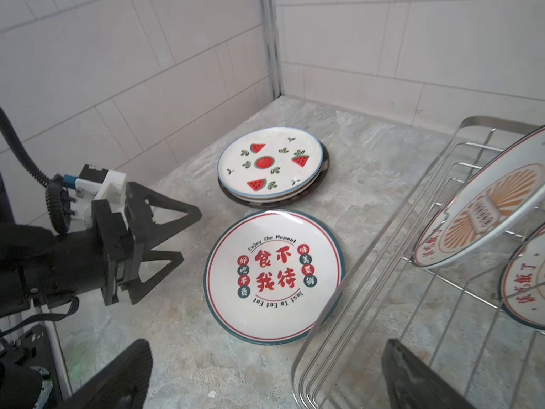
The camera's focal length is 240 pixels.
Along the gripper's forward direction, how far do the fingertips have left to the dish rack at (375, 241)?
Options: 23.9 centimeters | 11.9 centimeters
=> 23.9 centimeters
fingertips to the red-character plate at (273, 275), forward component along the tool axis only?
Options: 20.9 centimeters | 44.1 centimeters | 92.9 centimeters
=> 20.9 centimeters
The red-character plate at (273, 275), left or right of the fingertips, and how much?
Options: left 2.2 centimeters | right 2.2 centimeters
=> right 2.2 centimeters
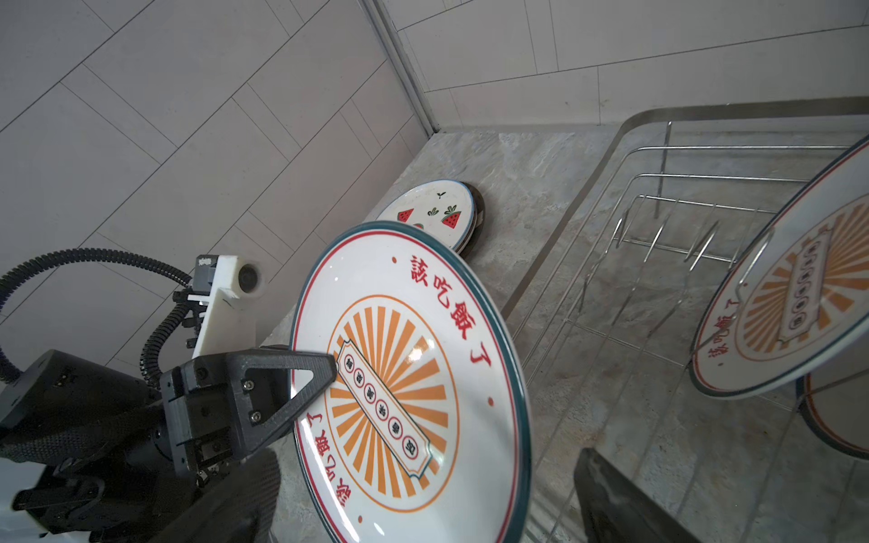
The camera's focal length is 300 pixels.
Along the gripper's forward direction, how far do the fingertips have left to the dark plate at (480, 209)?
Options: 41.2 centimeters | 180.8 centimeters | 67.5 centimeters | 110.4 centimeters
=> 41.2 centimeters
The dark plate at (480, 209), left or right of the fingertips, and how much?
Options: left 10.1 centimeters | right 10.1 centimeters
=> right 10.1 centimeters
